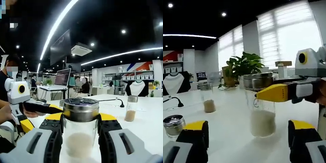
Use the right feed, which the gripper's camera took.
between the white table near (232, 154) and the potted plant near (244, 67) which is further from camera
the potted plant

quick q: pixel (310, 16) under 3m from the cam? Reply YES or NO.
YES

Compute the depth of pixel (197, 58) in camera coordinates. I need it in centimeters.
approx. 503.2cm

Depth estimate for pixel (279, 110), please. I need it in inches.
approx. 13.9in

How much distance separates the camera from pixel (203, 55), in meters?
approx. 5.252m

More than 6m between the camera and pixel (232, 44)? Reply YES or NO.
NO

